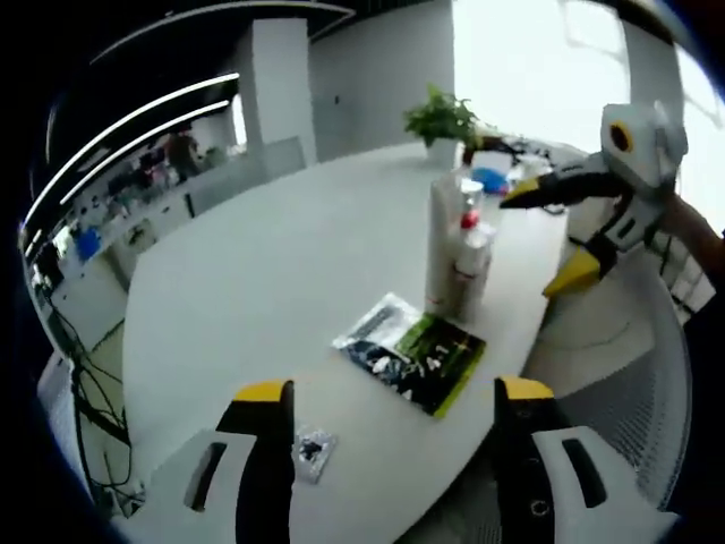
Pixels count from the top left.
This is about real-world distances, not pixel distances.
Operator: Work out how far pixel (460, 431) is from pixel (458, 408).
Robot: about 2.6 centimeters
Operator: Is pixel (557, 180) further back in the scene than pixel (346, 392)?
Robot: no
Operator: Can you see whether pixel (483, 138) or pixel (458, 408) is farther from the camera?
Robot: pixel (483, 138)
Operator: What's the depth of pixel (206, 427) in this frame?
Robot: about 19.0 centimeters
Operator: Work out how far pixel (424, 425) is from the camera's viewpoint.
Robot: about 20.9 centimeters
Operator: depth of pixel (460, 431)
Robot: about 19.9 centimeters
